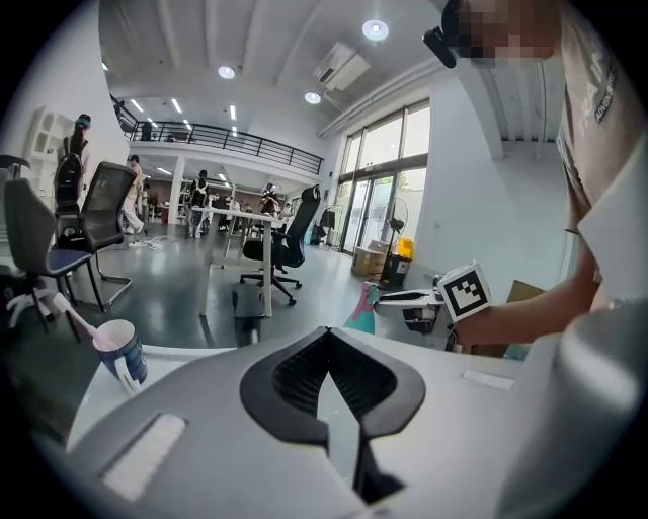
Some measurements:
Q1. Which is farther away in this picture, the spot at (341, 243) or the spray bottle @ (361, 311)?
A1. The spot at (341, 243) is deeper.

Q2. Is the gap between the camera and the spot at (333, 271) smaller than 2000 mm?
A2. No.

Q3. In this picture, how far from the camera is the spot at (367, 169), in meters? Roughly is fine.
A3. 3.96 m, roughly.

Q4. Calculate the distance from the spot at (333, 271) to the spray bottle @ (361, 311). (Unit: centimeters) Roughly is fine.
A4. About 243 cm.

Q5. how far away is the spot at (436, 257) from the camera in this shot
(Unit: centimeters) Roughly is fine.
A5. It's roughly 213 cm from the lens.

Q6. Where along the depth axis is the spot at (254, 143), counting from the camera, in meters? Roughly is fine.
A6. Estimated at 4.45 m.

